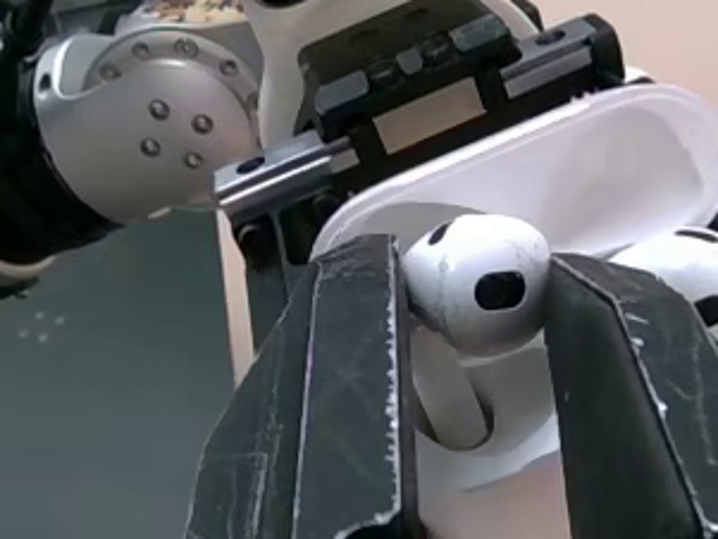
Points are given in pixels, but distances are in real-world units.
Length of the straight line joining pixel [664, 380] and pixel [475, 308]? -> Approximately 0.030 m.
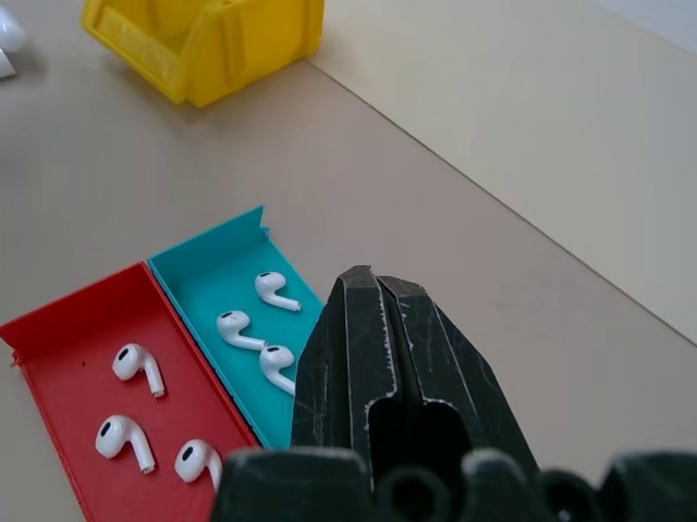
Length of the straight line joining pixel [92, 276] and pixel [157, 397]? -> Approximately 0.087 m.
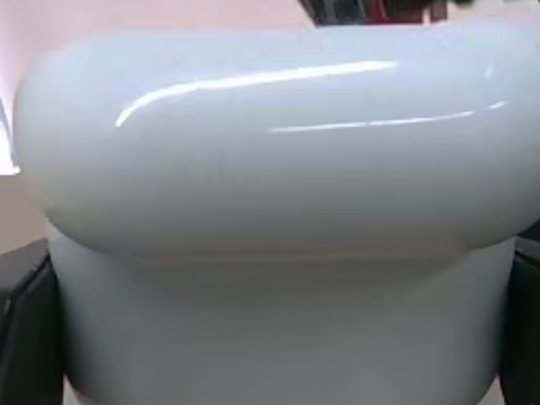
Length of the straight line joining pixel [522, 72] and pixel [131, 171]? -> Approximately 0.036 m.
